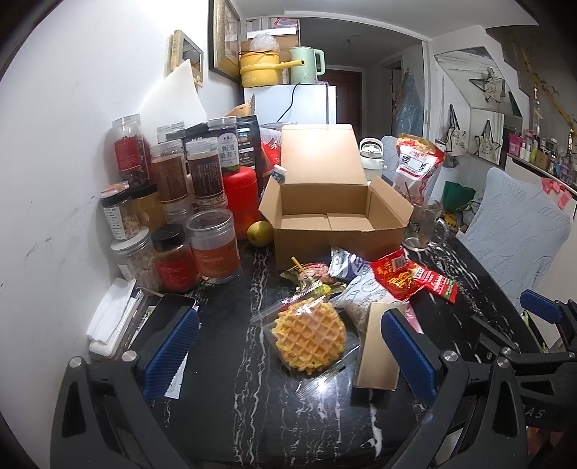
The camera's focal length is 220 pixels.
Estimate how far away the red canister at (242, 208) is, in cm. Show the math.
True size ≈ 13.9 cm
Edge pixels: (238, 170), (246, 234)
Apparent size = √((246 - 238)² + (234 - 170)²) = 64 px
Distance = focal length · true size / apparent size = 220 · 13.9 / 64 = 47.8 cm
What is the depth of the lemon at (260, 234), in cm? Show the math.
True size ≈ 5.3 cm
Edge pixels: (260, 221), (260, 246)
Apparent size = 246 - 221 = 25 px
Distance = focal length · true size / apparent size = 220 · 5.3 / 25 = 46.6 cm
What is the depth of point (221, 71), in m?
0.746
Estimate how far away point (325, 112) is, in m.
1.064
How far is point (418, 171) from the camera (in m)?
0.504
